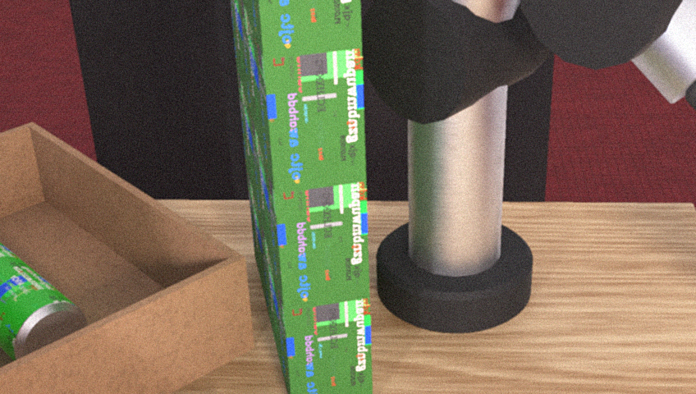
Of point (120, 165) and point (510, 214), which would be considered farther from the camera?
point (120, 165)

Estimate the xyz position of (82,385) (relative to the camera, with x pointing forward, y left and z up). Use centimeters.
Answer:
(63.3, 16.1, -11.5)

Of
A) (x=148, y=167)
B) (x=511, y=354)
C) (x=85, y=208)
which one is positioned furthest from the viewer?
(x=148, y=167)

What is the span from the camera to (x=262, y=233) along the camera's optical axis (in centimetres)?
71.4

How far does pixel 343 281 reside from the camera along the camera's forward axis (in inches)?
24.39

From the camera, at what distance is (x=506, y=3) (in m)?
0.635

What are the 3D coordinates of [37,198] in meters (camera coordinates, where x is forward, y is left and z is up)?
(0.908, 0.271, -0.001)

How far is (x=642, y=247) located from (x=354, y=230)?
0.314 metres

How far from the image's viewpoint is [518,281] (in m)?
0.728

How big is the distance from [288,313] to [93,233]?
0.294 metres

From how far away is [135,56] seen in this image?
201.0cm

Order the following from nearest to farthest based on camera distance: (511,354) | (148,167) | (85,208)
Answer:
1. (511,354)
2. (85,208)
3. (148,167)

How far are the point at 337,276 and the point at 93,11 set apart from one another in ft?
4.887

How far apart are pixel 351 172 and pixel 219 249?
15.2 cm

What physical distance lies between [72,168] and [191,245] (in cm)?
16.9

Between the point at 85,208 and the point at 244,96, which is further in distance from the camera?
the point at 85,208

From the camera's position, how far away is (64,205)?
34.73 inches

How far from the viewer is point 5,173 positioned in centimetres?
87.9

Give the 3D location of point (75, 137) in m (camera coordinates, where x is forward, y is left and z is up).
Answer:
(2.862, 0.750, 0.164)

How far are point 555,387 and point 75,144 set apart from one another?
2331 mm

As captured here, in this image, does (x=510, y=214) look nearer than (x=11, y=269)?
No

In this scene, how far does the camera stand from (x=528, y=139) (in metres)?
2.257

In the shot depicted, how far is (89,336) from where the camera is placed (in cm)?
62.4
